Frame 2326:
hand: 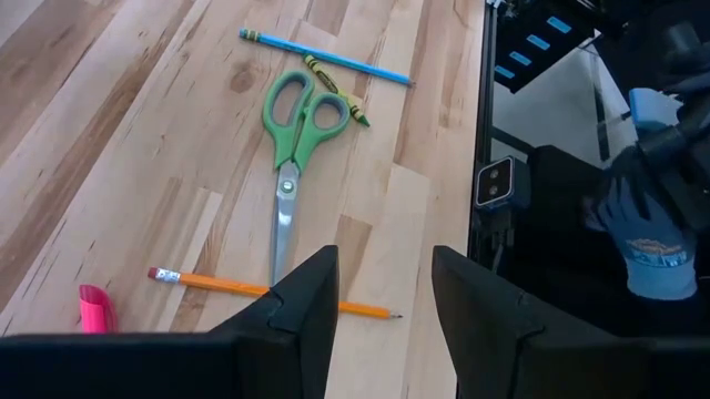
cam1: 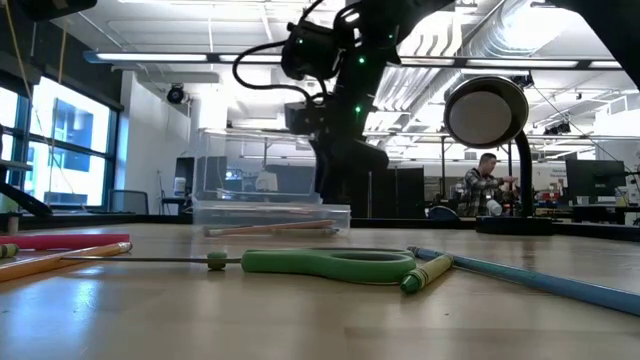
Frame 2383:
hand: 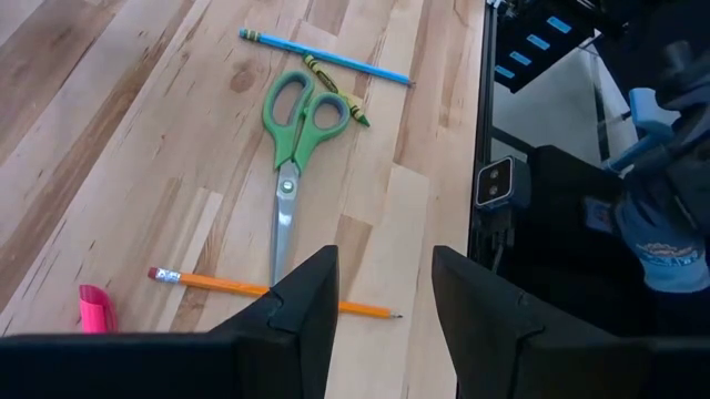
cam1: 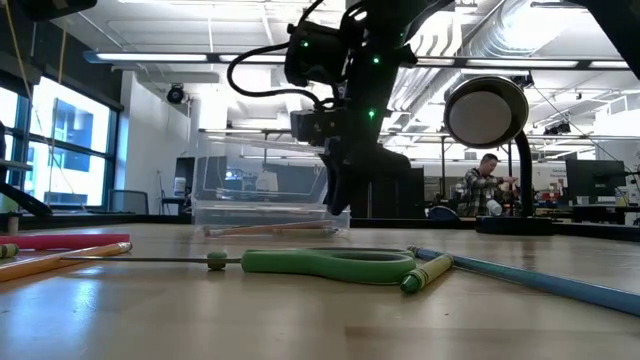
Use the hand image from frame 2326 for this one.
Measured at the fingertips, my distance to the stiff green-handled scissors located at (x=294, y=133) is 22.7 cm.
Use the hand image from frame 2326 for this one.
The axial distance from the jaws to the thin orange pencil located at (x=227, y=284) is 12.1 cm.
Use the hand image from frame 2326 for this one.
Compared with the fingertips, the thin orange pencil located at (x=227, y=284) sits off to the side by 10.2 cm to the left.
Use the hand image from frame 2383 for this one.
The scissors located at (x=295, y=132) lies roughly 22.7 cm from the fingertips.
